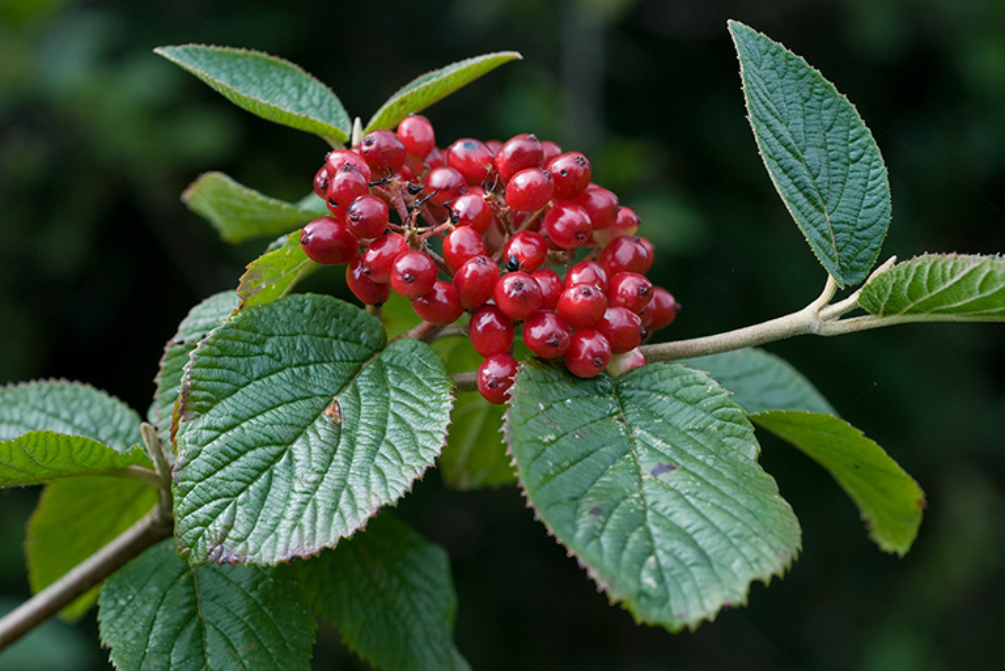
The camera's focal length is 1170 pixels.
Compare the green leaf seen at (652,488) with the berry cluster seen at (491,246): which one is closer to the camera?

the green leaf

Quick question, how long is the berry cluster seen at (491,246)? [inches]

2.7 inches

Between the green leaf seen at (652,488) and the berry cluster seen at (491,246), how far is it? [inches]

2.3 inches

